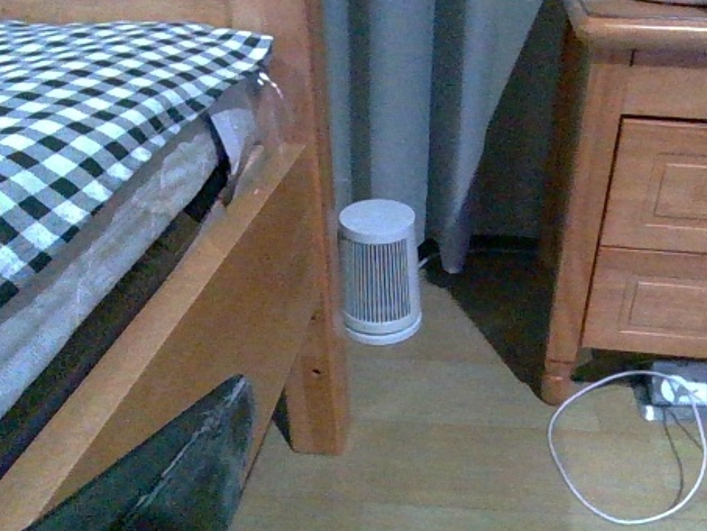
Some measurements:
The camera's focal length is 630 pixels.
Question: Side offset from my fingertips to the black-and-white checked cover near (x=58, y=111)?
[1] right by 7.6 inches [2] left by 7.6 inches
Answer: [2] left by 7.6 inches

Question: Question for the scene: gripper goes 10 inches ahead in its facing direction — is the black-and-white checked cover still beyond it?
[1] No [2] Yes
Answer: [1] No

